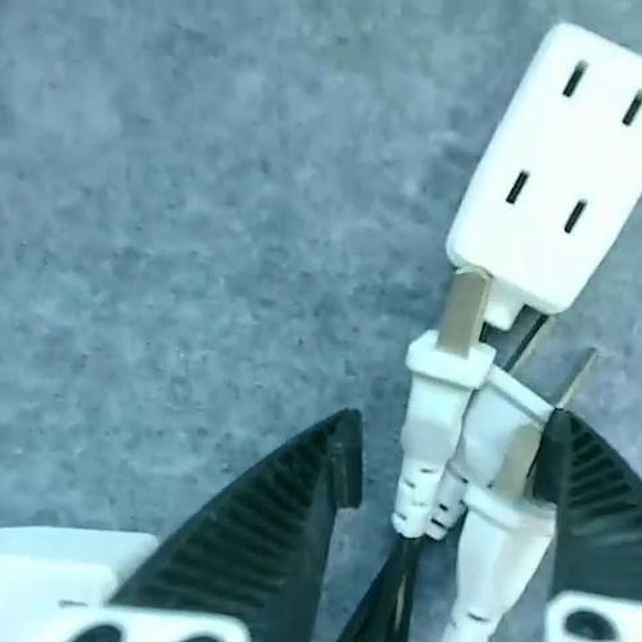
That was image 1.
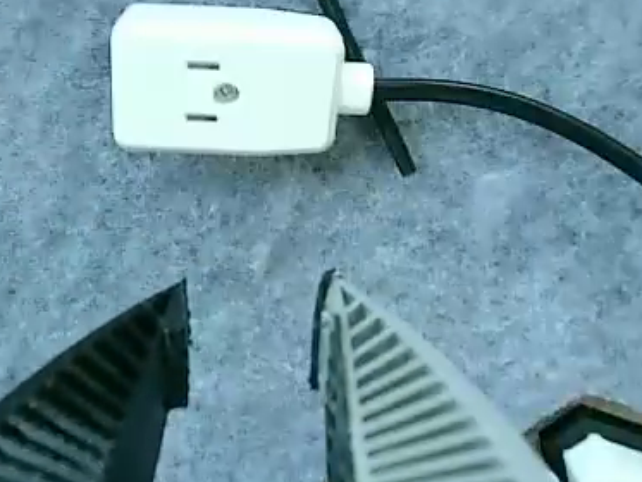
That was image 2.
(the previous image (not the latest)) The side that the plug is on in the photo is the right.
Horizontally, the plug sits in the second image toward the left.
